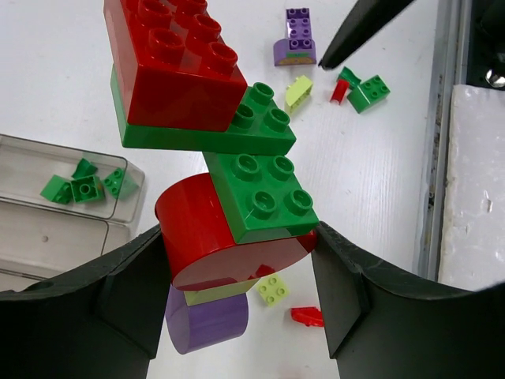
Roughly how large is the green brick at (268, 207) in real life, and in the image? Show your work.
Actual span ≈ 3.1 cm
Endpoints: (250, 155), (279, 238)
Span in pixels = √((279 - 250)² + (238 - 155)²) = 88 px
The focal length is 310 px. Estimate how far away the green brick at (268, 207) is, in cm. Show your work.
Depth = focal length × actual span / span in pixels = 310 × 3.1 / 88 = 10.9 cm
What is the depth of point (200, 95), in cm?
8.8
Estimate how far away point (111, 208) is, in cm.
42.2
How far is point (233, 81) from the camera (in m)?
0.088
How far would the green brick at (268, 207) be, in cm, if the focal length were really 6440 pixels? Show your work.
Depth = focal length × actual span / span in pixels = 6440 × 3.1 / 88 = 226.9 cm
